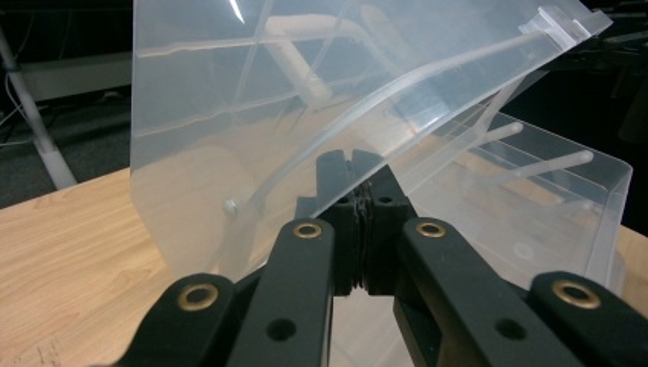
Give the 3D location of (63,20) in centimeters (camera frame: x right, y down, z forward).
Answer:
(-117.2, -73.3, 148.0)

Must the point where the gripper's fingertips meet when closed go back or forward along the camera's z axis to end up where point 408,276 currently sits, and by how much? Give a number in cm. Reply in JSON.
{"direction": "back", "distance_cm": 3.2}

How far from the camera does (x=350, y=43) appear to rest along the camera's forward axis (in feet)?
0.32

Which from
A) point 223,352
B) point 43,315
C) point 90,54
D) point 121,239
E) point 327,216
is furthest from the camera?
point 90,54

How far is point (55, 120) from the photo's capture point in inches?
64.94

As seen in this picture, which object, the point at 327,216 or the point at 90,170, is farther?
the point at 90,170

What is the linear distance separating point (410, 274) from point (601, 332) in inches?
1.24

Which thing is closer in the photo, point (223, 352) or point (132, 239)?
point (223, 352)

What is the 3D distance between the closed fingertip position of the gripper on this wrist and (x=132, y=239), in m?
0.34

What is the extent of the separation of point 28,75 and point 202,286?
1.67 metres

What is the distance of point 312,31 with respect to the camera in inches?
3.97

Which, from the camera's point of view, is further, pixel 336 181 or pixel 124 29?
pixel 124 29

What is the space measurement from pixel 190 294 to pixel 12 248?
0.41 m

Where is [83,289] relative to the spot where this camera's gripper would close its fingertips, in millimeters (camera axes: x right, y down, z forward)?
(-233, 105, 204)

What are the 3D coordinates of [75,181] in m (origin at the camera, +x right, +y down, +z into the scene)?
(-0.983, -0.010, 1.302)

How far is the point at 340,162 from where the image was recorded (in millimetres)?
90

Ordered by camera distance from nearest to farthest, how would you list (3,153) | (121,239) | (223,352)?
1. (223,352)
2. (121,239)
3. (3,153)

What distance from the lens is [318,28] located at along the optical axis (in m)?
0.10

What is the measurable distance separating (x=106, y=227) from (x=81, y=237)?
0.03 m

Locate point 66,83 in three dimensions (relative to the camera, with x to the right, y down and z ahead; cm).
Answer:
(-105.8, -41.2, 135.1)

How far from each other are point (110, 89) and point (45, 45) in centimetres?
43.4

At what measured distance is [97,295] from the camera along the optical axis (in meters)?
0.31

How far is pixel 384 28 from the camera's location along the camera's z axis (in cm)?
9.7

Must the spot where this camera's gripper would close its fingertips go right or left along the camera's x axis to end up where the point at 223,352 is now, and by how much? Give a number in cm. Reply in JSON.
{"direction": "left", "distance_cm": 2.1}

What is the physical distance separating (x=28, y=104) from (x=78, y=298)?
138.9cm

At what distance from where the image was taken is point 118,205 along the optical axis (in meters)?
0.40

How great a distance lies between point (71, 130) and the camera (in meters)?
1.60
